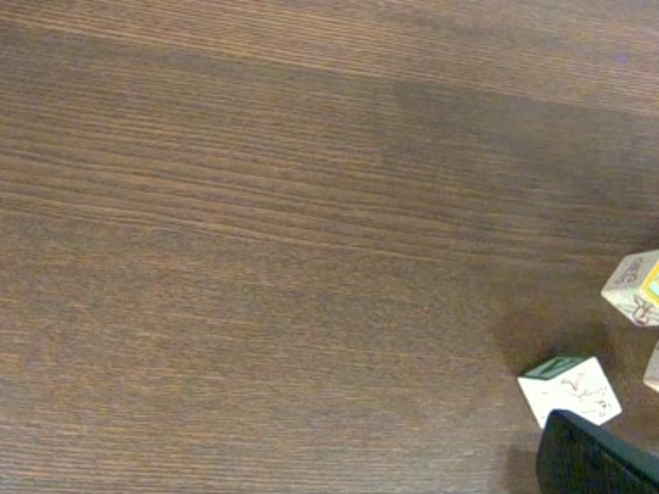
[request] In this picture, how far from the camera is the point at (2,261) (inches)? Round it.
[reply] roughly 11 inches
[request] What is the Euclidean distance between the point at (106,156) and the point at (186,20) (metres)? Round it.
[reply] roughly 0.09 metres
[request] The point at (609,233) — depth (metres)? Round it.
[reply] roughly 0.35 metres
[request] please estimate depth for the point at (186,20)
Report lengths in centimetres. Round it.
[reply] roughly 32 centimetres
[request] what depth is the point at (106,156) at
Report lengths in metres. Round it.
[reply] roughly 0.29 metres
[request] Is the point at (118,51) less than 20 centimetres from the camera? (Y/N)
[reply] N
